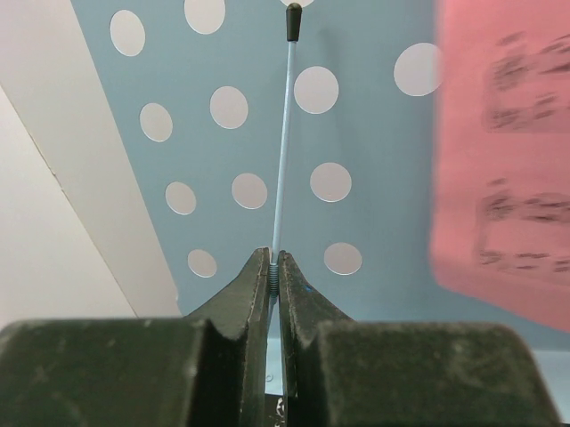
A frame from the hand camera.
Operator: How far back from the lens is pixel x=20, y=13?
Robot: From the viewpoint of this photo, pixel x=20, y=13 is 0.46 metres away.
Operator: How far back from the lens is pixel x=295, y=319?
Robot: From the viewpoint of this photo, pixel x=295, y=319 is 0.08 metres away.
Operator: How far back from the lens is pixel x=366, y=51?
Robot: From the viewpoint of this photo, pixel x=366, y=51 is 0.14 metres away.
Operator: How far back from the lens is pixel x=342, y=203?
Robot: From the viewpoint of this photo, pixel x=342, y=203 is 0.17 metres away.
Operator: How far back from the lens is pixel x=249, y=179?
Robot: From the viewpoint of this photo, pixel x=249, y=179 is 0.18 metres away.
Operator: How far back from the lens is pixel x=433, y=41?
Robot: From the viewpoint of this photo, pixel x=433, y=41 is 0.13 metres away.
